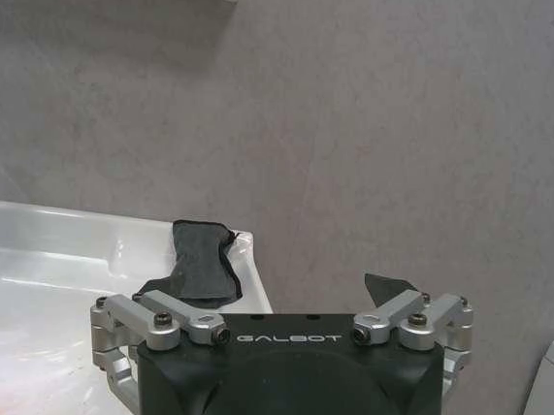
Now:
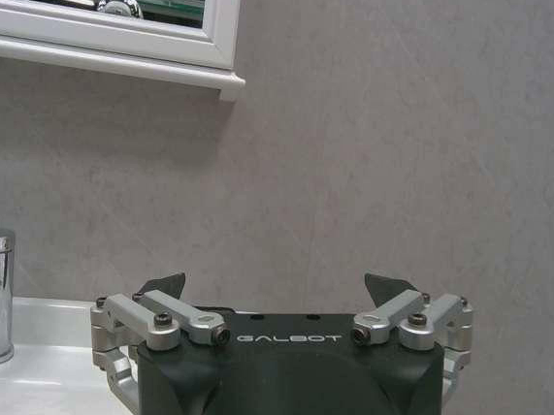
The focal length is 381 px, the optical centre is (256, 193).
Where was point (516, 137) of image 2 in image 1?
[535, 65]
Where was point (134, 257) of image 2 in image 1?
[122, 166]
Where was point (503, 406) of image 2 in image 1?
[483, 338]
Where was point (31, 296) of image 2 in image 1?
[13, 201]
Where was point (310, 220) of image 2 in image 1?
[310, 140]
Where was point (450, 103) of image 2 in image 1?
[470, 22]
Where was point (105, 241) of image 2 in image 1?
[92, 148]
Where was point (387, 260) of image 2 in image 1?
[386, 187]
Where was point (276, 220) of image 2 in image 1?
[274, 137]
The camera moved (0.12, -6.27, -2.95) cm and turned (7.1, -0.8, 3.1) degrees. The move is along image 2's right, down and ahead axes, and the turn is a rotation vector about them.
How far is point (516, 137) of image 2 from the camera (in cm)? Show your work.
In image 1: (535, 65)
Lens distortion: small
Corrected for the turn = (535, 65) rotated by (-7.1, 0.8, -3.1) degrees = (527, 100)
Parallax in y = 100 - 137 = -37 px
Pixels from centre = 100 - 193 = -93 px
Depth = (focal length × move down - pixels from centre × move ahead) / parallax = (381 × (-6.27) - (-93) × (-2.95)) / (-37) = (-2388.87 - 274.35) / (-37) = -2663.22 / (-37) = 72.0 cm
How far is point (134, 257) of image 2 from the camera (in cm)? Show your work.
In image 1: (122, 166)
Lens distortion: small
Corrected for the turn = (122, 166) rotated by (-7.1, 0.8, -3.1) degrees = (128, 220)
Parallax in y = 220 - 257 = -37 px
Pixels from centre = 220 - 193 = 27 px
Depth = (focal length × move down - pixels from centre × move ahead) / parallax = (381 × (-6.27) - 27 × (-2.95)) / (-37) = (-2388.87 - (-79.65)) / (-37) = -2309.22 / (-37) = 62.4 cm
